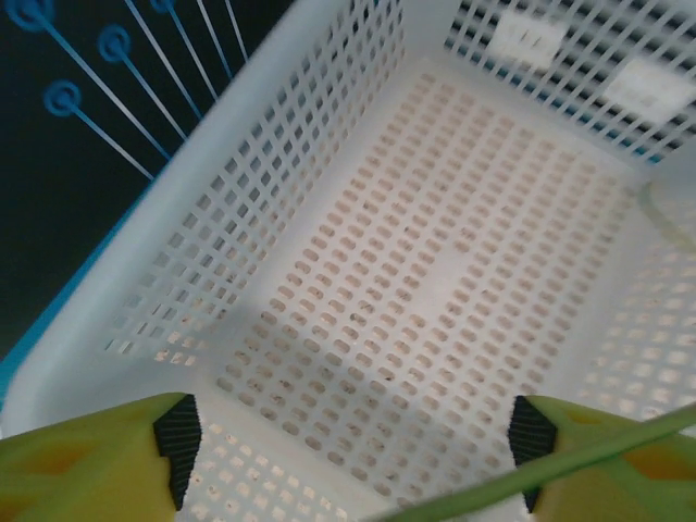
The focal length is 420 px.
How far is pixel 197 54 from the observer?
0.850 ft

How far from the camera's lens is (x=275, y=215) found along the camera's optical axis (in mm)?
249

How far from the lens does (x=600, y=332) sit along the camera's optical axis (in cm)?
25.8

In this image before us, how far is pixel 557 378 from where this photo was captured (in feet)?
0.855

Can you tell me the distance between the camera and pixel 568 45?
0.249 m

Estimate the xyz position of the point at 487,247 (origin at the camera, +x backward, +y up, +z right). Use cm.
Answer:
(-27.6, 0.8, 9.1)

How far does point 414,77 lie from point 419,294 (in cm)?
15.2

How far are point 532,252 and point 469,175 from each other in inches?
2.59

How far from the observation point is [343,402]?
255mm

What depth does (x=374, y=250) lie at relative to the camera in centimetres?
27.4

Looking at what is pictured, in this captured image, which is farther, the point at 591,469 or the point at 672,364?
the point at 672,364

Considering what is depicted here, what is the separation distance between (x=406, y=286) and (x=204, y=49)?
0.639 ft

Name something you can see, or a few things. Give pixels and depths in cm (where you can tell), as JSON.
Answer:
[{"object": "basket floor", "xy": [435, 273], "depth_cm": 27.2}, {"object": "blurred green cable", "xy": [566, 458]}]

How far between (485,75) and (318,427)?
0.843 feet

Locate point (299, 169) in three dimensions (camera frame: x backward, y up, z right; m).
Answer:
(-0.247, 0.053, -0.028)

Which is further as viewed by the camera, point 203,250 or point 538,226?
point 538,226

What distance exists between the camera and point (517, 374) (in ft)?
0.855

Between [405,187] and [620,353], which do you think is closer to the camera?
[620,353]
